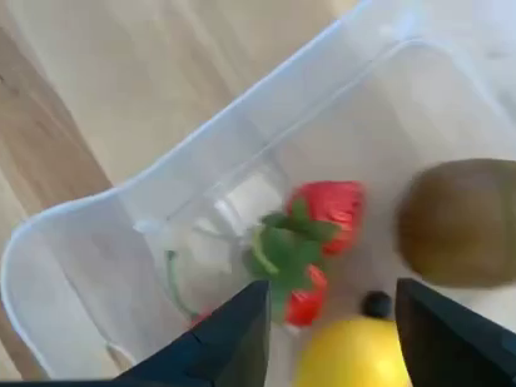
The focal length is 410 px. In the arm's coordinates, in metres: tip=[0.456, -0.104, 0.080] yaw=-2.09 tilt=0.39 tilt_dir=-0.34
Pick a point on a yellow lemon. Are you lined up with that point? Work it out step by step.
Yellow lemon: at (353, 373)
Going straight down, the gripper lands at: (334, 269)
Offset right in the image ~ 0.007 m
Offset up in the image ~ -0.036 m
Image right, in the arm's axes = (cos(yaw), sin(yaw)) = (cos(-2.09), sin(-2.09)) = (-0.496, -0.868)
Image up, in the arm's axes = (-sin(yaw), cos(yaw)) = (0.868, -0.496)
Move = offset right * image right + offset up * image up = 0.007 * (-0.496, -0.868) + (-0.036) * (0.868, -0.496) = (-0.035, 0.012) m
Target = tip + move = (0.456, -0.104) + (-0.035, 0.012) = (0.421, -0.092) m
Length of the move = sqrt((-0.035)**2 + 0.012**2) = 0.037 m
Lined up (within 0.02 m)? 0.037 >= 0.02, so no
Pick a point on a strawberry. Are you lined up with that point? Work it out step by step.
Strawberry: at (322, 214)
Going straight down, the gripper lands at: (334, 269)
Offset right in the image ~ -0.004 m
Offset up in the image ~ 0.024 m
Image right, in the arm's axes = (cos(yaw), sin(yaw)) = (cos(-2.09), sin(-2.09)) = (-0.496, -0.868)
Image up, in the arm's axes = (-sin(yaw), cos(yaw)) = (0.868, -0.496)
Move = offset right * image right + offset up * image up = -0.004 * (-0.496, -0.868) + 0.024 * (0.868, -0.496) = (0.023, -0.008) m
Target = tip + move = (0.456, -0.104) + (0.023, -0.008) = (0.479, -0.112) m
Length of the move = sqrt(0.023**2 + (-0.008)**2) = 0.024 m
Lined up (within 0.02 m)? 0.024 >= 0.02, so no
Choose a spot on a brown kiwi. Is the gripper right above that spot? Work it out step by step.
Brown kiwi: at (481, 224)
Going straight down, the gripper lands at: (334, 269)
Offset right in the image ~ 0.052 m
Offset up in the image ~ 0.020 m
Image right, in the arm's axes = (cos(yaw), sin(yaw)) = (cos(-2.09), sin(-2.09)) = (-0.496, -0.868)
Image up, in the arm's axes = (-sin(yaw), cos(yaw)) = (0.868, -0.496)
Move = offset right * image right + offset up * image up = 0.052 * (-0.496, -0.868) + 0.020 * (0.868, -0.496) = (-0.008, -0.055) m
Target = tip + move = (0.456, -0.104) + (-0.008, -0.055) = (0.448, -0.159) m
Length of the move = sqrt((-0.008)**2 + (-0.055)**2) = 0.056 m
Lined up (within 0.02 m)? 0.056 >= 0.02, so no
